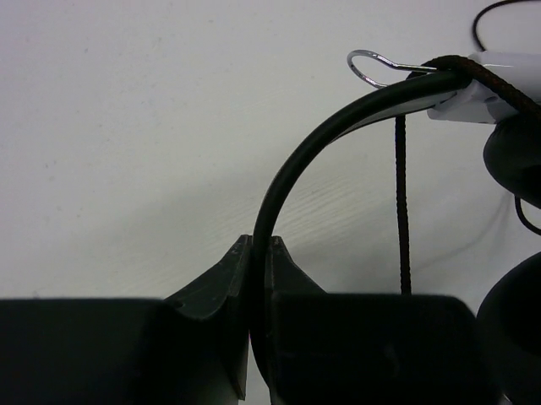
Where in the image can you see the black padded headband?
[283, 173]

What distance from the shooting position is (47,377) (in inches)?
1.18

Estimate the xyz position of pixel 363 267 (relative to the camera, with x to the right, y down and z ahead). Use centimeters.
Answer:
(8.0, 5.4, 29.3)

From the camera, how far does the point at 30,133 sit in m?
0.31

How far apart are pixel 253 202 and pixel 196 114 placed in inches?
4.27

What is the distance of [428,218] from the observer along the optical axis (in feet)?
1.02

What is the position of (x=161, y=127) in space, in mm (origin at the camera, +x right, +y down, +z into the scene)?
(-109, -78, 322)

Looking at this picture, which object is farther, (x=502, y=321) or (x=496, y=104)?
(x=502, y=321)

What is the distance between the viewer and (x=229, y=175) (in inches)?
12.28

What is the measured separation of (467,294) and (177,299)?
0.29 metres

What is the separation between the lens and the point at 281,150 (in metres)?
0.32

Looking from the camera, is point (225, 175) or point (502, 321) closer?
point (502, 321)

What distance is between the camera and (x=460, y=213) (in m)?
0.32

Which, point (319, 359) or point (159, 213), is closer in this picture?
point (319, 359)

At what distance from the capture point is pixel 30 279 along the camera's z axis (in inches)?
10.68

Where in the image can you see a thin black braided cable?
(401, 211)

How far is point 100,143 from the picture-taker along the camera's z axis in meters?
0.31

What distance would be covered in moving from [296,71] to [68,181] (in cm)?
25.1

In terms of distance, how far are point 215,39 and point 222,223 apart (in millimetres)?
208
